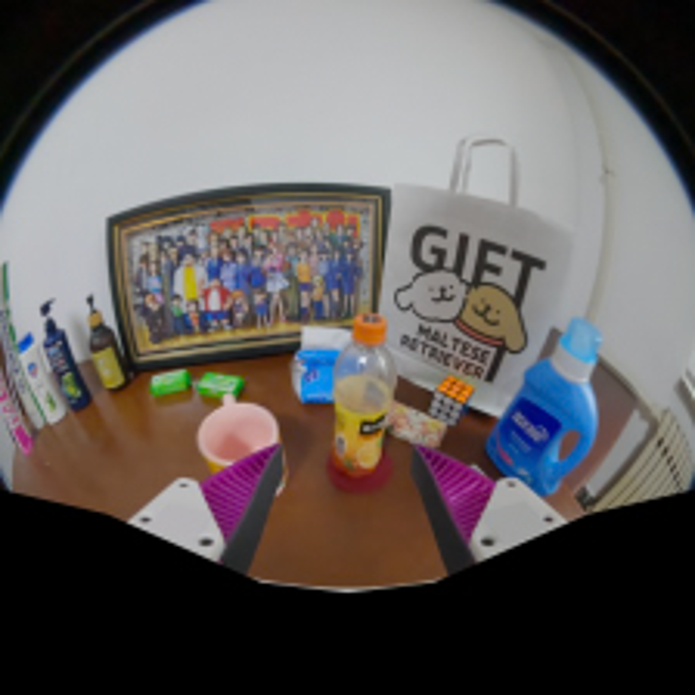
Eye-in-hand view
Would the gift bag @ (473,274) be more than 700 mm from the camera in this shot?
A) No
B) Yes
A
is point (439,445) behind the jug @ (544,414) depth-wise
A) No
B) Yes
B
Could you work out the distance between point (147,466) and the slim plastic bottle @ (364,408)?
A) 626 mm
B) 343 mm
B
